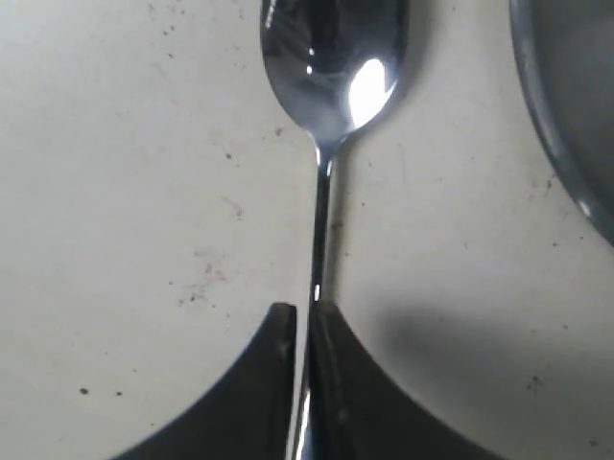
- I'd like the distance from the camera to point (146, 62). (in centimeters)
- 13.8 centimeters
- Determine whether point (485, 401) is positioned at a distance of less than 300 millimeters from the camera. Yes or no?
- yes
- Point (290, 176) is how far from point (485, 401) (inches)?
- 3.8 inches
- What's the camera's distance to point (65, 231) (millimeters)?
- 155 millimeters
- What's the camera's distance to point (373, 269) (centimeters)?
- 14.8 centimeters
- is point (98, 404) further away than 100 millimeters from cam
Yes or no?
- yes
